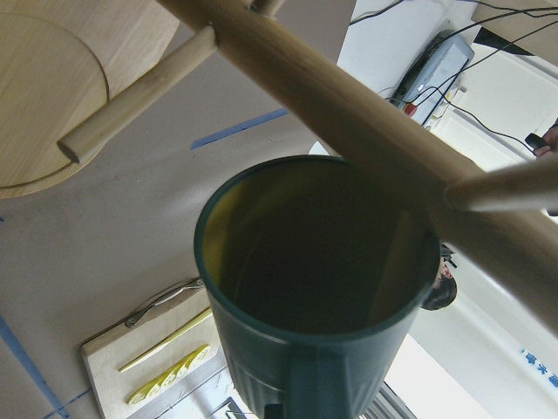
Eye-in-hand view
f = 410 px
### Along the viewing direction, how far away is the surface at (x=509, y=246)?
11.2 centimetres.

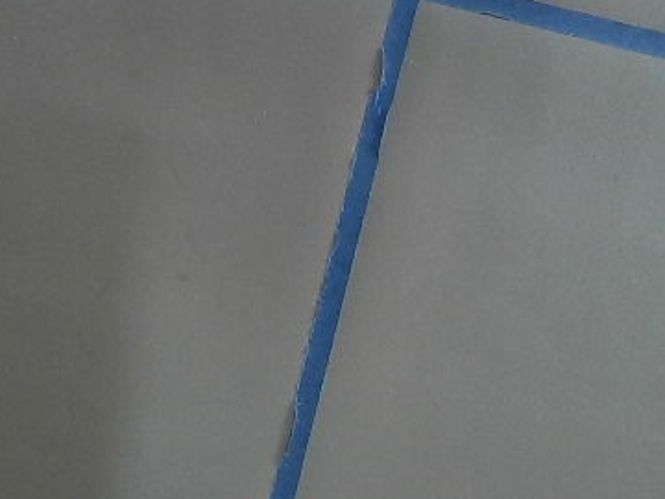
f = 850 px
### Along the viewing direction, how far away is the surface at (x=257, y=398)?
36.1 centimetres.

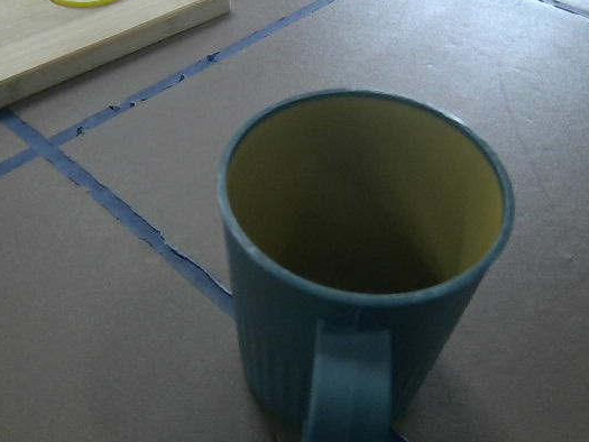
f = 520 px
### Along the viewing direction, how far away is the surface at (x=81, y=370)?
20.6 centimetres.

